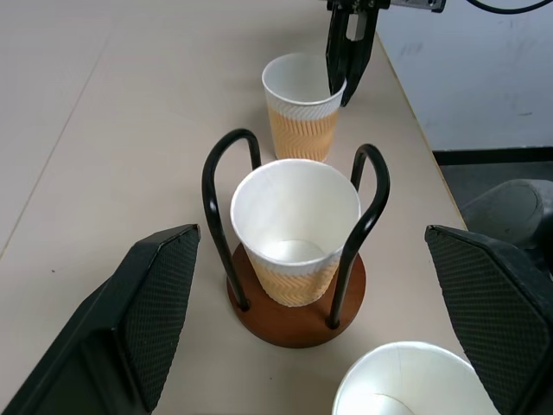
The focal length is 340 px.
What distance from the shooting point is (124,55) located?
461 millimetres

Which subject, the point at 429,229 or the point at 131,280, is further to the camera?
the point at 429,229

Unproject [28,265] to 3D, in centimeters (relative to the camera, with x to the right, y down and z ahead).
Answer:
(-20.5, 4.6, 28.0)

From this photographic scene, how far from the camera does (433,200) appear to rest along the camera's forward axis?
12.09 inches

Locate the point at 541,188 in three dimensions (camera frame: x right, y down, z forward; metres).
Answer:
(0.322, -0.026, 0.408)

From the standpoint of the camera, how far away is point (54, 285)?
0.269m

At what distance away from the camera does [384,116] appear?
0.373m

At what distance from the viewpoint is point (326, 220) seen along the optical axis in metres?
0.232

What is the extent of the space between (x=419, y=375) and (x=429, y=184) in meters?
0.194

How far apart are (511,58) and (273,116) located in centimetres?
93.9

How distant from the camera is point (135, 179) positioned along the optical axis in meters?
0.329

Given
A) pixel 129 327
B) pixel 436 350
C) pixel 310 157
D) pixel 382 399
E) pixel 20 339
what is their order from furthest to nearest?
1. pixel 310 157
2. pixel 20 339
3. pixel 382 399
4. pixel 436 350
5. pixel 129 327

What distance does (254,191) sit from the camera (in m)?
0.209

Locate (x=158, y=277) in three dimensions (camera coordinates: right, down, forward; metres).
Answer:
(-0.025, 0.014, 0.073)

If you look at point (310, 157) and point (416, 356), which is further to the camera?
point (310, 157)

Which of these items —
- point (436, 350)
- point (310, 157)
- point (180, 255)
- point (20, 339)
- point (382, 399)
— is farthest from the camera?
point (310, 157)

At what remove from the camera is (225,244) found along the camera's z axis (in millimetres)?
176

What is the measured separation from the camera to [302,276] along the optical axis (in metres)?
0.186

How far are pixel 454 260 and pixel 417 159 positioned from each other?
0.271 metres

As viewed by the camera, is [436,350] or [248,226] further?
[248,226]

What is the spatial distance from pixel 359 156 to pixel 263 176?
58 millimetres

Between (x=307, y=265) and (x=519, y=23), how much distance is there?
1007 mm

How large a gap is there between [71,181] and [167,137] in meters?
0.103
